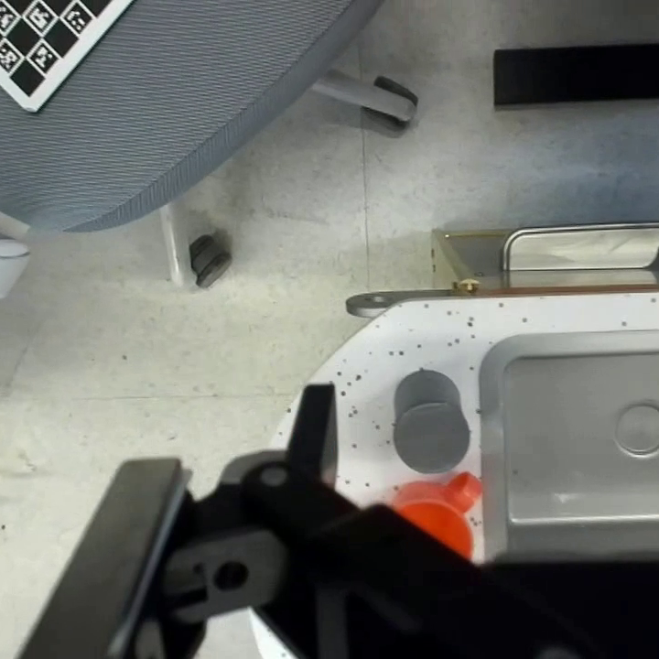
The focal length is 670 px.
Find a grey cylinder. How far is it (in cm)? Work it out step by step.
Location: (430, 436)
Edge pixels: (396, 422), (466, 422)
Span in the image = 466 - 396 = 70 px
True span ≈ 3.8 cm
Depth = focal length × true span / span in the image = 670 × 3.8 / 70 = 36.4 cm
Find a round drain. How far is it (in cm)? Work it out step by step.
Location: (642, 426)
Edge pixels: (642, 403), (642, 456)
Span in the image = 456 - 403 = 53 px
True span ≈ 4.1 cm
Depth = focal length × true span / span in the image = 670 × 4.1 / 53 = 51.8 cm
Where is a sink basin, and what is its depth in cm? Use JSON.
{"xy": [601, 491], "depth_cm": 50.5}
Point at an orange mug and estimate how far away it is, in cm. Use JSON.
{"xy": [434, 504], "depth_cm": 40.1}
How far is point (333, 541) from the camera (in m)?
0.091
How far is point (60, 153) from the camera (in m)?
0.516
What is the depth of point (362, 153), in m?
0.940
